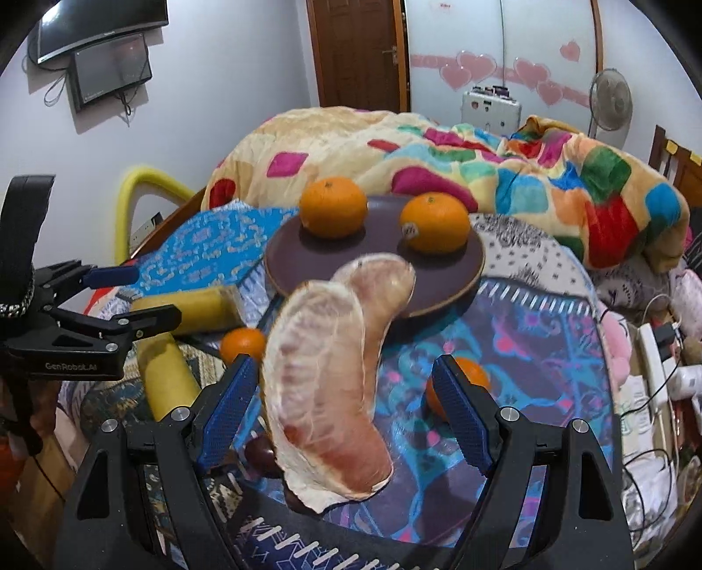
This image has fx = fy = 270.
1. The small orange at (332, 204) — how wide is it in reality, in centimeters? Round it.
About 6 cm across.
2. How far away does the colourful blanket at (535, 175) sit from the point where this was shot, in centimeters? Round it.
I'd estimate 45 cm.
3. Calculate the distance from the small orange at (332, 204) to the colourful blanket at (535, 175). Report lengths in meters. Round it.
About 0.52 m, straight-line.
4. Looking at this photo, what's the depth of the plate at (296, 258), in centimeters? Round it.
Depth: 25 cm.
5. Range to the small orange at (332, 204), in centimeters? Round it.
Estimated at 23 cm.
